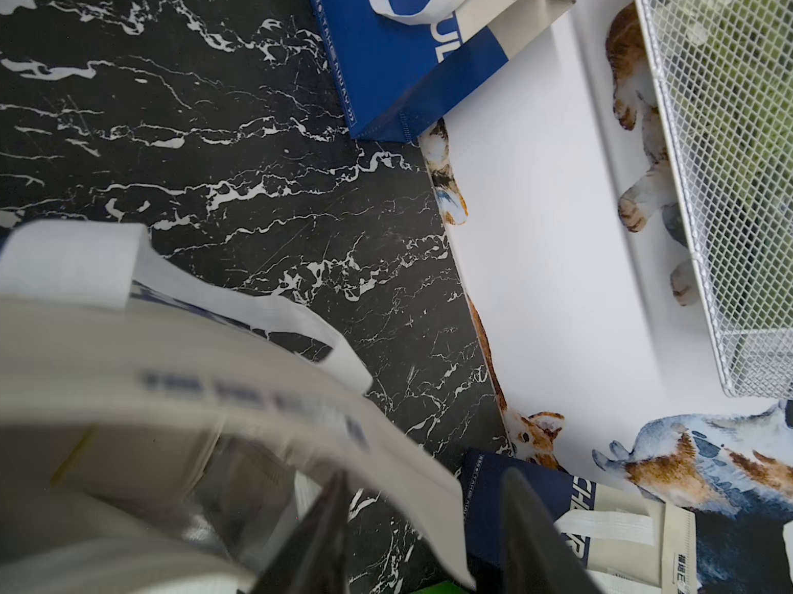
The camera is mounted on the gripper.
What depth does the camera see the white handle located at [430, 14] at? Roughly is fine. 329 millimetres
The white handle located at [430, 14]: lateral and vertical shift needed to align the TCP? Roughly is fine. left by 1 millimetre, then up by 164 millimetres
